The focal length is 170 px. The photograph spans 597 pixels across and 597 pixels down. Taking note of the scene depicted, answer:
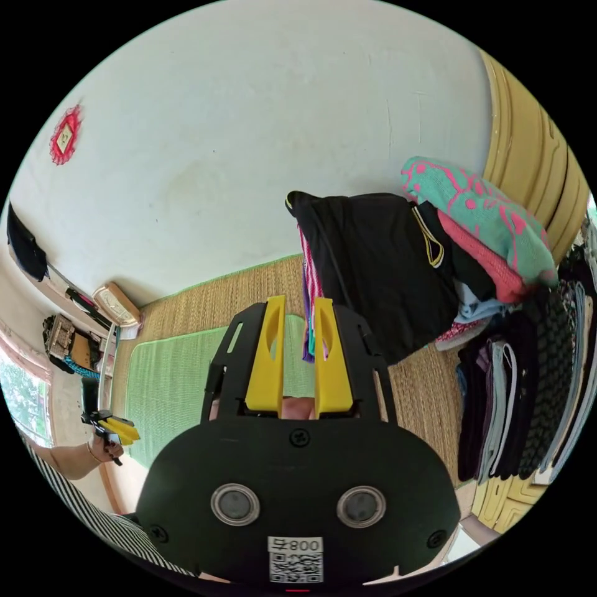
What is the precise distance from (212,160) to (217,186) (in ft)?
0.39

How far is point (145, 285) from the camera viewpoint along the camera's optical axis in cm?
102.1

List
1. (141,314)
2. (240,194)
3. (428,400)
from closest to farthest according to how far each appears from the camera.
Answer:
(428,400) → (240,194) → (141,314)

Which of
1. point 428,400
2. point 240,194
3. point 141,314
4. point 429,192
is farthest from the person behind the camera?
point 141,314

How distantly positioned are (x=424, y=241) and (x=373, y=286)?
0.24 m

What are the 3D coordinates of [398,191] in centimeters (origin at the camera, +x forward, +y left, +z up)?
(65.1, -48.5, 53.1)

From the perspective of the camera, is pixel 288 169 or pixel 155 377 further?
pixel 155 377

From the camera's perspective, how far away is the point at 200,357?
866mm

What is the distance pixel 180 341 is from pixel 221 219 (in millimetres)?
790

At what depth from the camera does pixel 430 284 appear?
39.0cm

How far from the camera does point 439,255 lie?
0.38 meters

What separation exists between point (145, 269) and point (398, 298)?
1.39 metres

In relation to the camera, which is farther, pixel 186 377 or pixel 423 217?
pixel 186 377

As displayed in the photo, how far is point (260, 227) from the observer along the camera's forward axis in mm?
799

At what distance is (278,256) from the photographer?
100.1 centimetres

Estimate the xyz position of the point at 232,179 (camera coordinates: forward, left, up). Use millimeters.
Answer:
(563, 257, 488)

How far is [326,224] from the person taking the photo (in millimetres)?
414

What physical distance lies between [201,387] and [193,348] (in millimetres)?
236

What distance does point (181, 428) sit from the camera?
69.2cm

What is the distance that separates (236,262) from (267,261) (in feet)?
0.62

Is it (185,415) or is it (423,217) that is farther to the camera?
(185,415)

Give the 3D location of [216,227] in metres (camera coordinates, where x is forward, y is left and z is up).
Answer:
(0.757, 0.400, 0.365)

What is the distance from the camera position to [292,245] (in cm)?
93.5
